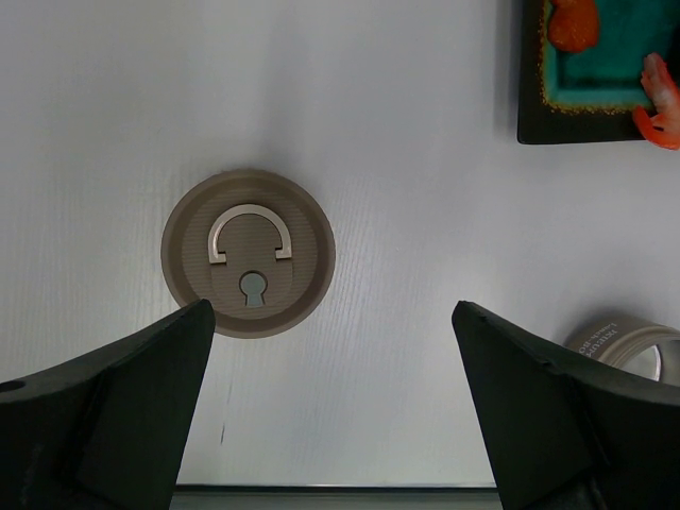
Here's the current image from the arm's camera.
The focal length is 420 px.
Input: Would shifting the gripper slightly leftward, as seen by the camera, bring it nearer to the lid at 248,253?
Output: yes
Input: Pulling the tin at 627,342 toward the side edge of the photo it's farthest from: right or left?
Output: left
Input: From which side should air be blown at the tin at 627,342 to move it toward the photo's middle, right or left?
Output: right
